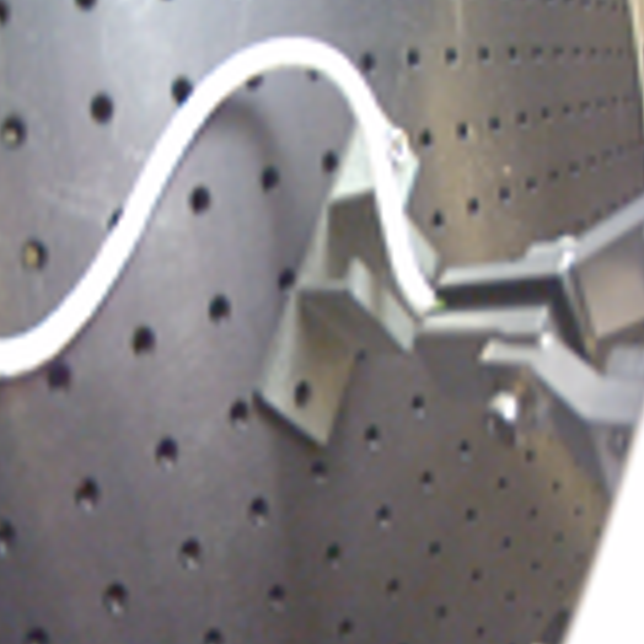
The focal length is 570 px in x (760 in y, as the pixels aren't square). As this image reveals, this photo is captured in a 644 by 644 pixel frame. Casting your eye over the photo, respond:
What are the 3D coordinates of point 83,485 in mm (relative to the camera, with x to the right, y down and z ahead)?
(-67, 34, 146)

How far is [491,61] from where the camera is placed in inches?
9.63

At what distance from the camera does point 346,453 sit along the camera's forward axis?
0.196 meters

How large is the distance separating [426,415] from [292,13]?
125 mm

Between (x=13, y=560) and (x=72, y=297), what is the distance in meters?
0.055

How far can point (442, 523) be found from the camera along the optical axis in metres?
0.229

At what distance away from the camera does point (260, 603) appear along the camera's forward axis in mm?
175

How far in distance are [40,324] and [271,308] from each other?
7.1 cm

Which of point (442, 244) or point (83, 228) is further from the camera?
point (442, 244)

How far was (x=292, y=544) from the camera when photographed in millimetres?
182

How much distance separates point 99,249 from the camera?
0.142 m

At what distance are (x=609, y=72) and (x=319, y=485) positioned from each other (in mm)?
290

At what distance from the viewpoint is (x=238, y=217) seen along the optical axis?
0.551 ft

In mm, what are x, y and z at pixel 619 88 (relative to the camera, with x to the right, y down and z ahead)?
(205, -121, 340)

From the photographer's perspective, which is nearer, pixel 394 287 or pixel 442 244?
pixel 394 287

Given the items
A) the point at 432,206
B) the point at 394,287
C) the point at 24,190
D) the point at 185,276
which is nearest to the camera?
the point at 24,190

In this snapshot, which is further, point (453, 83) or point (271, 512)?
point (453, 83)

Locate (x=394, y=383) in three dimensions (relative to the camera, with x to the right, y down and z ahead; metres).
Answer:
(0.027, 0.017, 0.209)

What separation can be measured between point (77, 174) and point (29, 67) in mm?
26

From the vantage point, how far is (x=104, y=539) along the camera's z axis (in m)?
0.143

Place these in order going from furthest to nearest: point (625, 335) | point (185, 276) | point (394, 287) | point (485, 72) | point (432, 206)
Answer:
point (625, 335) → point (485, 72) → point (432, 206) → point (394, 287) → point (185, 276)

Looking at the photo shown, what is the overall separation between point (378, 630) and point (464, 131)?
0.161m

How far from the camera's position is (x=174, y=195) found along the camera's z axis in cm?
15.5
